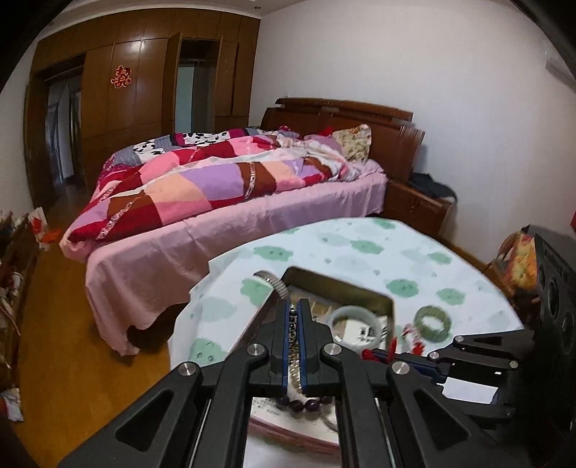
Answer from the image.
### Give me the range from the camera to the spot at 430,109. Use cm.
134.4cm from the camera.

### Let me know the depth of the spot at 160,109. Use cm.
It's 219.8cm away.

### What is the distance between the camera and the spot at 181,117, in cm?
Roughly 302.4cm from the viewpoint.

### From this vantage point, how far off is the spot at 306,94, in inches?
Around 88.7in.

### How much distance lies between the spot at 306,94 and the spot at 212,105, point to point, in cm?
approx 137.4cm

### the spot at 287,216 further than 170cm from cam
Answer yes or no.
no

